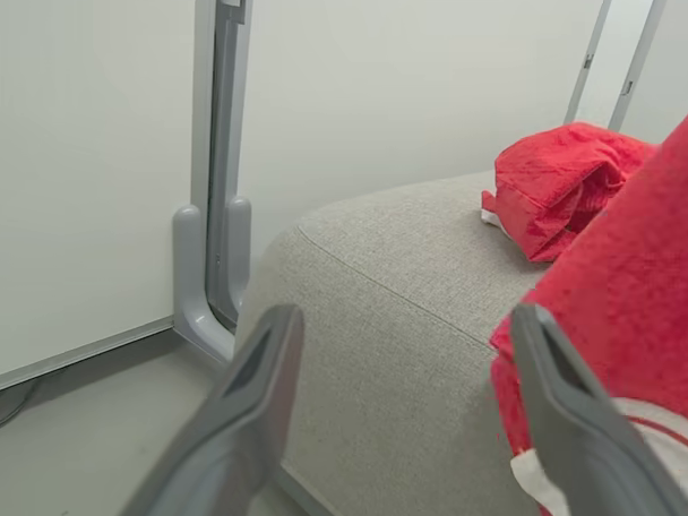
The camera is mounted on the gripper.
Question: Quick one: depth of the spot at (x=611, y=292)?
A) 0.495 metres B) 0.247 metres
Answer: B

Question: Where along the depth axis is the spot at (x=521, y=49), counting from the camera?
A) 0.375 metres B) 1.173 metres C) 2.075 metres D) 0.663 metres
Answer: B

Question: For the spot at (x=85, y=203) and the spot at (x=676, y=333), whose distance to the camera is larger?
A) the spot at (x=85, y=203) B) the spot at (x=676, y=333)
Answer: A

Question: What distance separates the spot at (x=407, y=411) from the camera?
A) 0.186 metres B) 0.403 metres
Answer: B

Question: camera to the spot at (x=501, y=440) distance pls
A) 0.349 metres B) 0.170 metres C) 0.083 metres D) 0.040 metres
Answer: A

